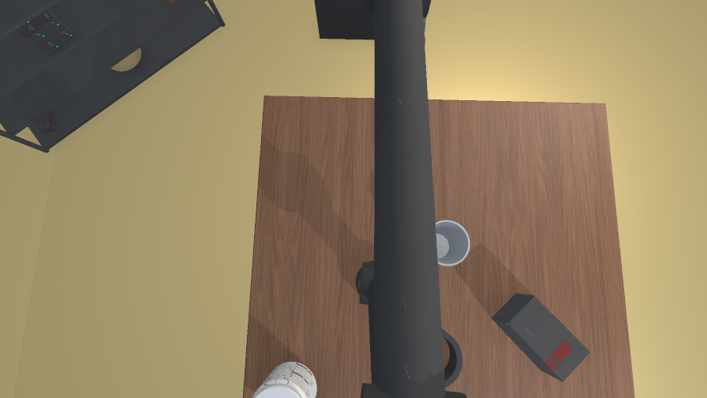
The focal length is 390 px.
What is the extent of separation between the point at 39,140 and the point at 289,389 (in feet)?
5.430

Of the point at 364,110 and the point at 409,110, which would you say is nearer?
the point at 409,110

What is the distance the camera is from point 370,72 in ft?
5.419

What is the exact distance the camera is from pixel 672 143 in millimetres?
1595

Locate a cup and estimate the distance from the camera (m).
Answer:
(451, 242), 0.700 m

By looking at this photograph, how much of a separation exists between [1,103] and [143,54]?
0.529 meters

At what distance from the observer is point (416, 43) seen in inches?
13.24

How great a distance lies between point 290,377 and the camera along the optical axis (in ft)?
1.915

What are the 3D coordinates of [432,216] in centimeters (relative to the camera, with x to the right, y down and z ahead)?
(5.7, 1.3, 28.4)

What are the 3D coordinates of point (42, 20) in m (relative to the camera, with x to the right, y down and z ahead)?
(-0.971, -0.558, 1.213)

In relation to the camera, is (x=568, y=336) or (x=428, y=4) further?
(x=568, y=336)

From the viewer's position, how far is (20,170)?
5.157ft

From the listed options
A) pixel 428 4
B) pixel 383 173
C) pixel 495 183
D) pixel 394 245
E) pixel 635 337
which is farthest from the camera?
pixel 635 337

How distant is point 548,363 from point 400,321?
0.488m

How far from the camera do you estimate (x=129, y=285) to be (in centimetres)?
149.0

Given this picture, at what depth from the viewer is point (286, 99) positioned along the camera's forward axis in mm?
770

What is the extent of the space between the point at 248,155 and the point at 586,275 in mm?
1263

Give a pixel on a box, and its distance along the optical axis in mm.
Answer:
(540, 336), 617 mm

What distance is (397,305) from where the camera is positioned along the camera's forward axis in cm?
25.4
